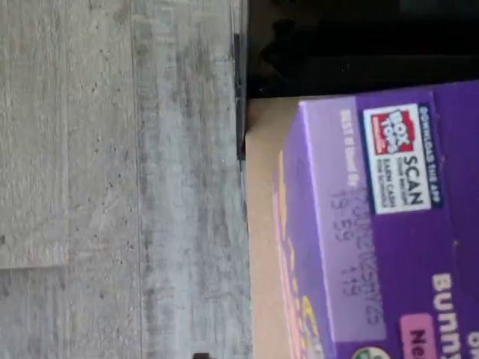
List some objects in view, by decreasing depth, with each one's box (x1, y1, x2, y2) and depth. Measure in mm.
1. brown cardboard box: [245, 98, 300, 359]; 314 mm
2. purple snack box: [273, 81, 479, 359]; 105 mm

